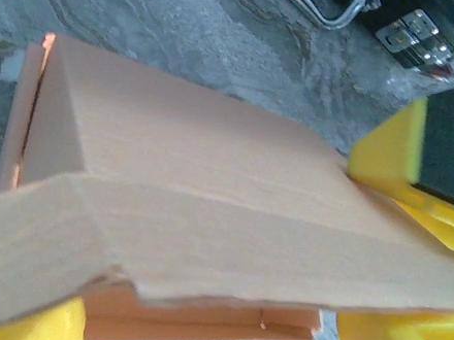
how far to strafe and how far to raise or lower to aim at the metal handle
A rough figure will do.
12 cm to the right and 5 cm up

How much more forward travel do the fingers need to be level with the metal handle? A rough figure will do.
approximately 26 cm

